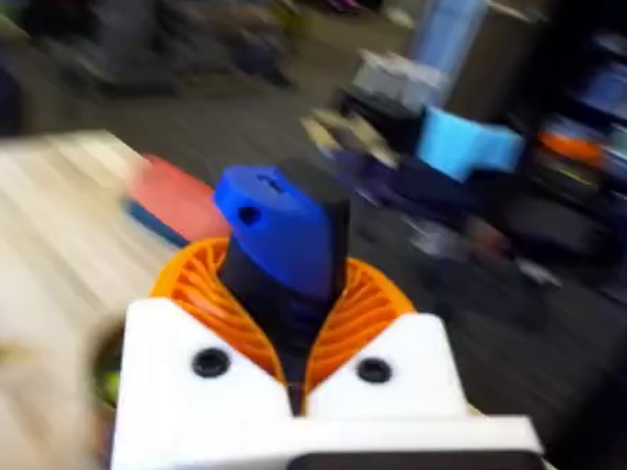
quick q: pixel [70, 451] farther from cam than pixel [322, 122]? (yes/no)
No.
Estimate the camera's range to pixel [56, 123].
3.28 m.
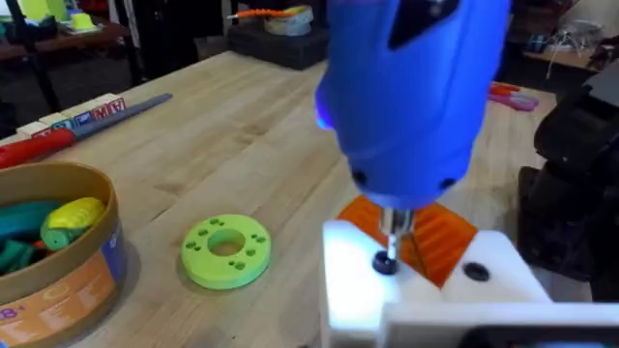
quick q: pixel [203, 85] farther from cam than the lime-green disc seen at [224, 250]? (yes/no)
Yes.
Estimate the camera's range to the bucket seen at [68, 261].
0.24 m.
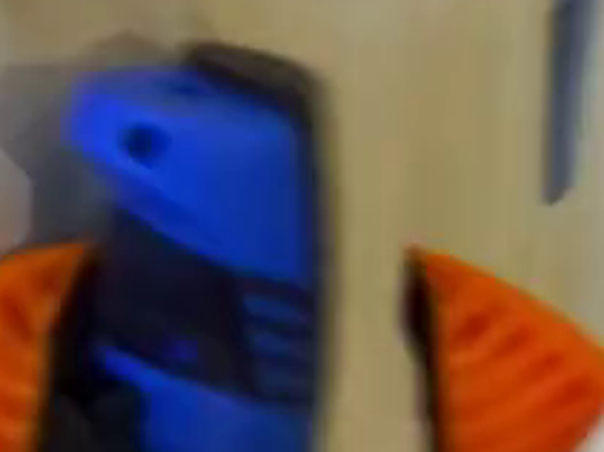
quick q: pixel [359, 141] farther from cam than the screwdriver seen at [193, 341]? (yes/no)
Yes.
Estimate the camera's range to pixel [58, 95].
0.19 m.
